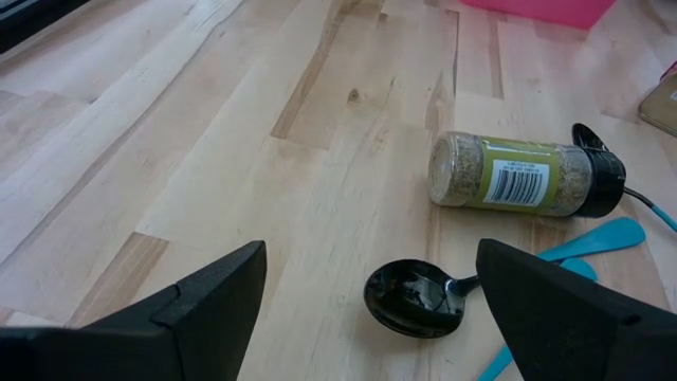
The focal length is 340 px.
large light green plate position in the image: no large light green plate in this image
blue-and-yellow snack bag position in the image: no blue-and-yellow snack bag in view
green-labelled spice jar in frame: yes
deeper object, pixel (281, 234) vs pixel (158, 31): pixel (158, 31)
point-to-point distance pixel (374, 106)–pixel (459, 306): 16.9 centimetres
